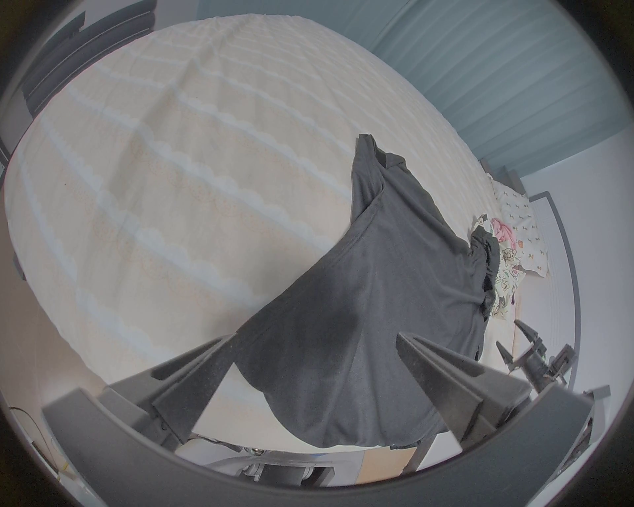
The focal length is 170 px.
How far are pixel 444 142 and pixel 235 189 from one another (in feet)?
2.475

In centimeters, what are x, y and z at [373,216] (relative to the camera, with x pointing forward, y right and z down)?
(19.6, 6.8, -4.4)

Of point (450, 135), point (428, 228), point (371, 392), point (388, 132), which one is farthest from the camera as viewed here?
point (450, 135)

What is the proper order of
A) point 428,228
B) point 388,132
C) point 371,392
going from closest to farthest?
point 371,392 → point 428,228 → point 388,132

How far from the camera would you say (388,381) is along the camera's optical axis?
164 millimetres

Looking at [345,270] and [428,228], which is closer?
[345,270]

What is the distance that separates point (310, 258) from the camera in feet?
0.525

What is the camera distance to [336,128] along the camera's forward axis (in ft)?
0.724

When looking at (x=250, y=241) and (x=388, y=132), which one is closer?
(x=250, y=241)

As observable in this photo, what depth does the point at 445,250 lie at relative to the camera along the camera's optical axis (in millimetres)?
264

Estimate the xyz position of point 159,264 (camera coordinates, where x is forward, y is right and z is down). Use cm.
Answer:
(10.6, -12.3, 0.9)

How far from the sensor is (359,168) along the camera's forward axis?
0.209 m

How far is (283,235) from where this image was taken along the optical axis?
0.154 metres

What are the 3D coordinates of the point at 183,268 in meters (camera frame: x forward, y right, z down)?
(0.114, -0.105, 0.012)

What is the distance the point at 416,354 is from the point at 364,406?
144 mm

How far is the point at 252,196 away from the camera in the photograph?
0.149 meters

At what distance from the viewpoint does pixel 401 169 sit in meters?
0.257

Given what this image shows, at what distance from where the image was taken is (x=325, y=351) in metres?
0.141

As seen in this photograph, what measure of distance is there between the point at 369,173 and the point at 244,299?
21.1 cm

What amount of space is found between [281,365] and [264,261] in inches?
3.48

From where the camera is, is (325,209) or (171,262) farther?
(325,209)

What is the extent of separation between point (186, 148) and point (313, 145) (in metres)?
0.146

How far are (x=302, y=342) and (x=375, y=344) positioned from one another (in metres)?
0.084
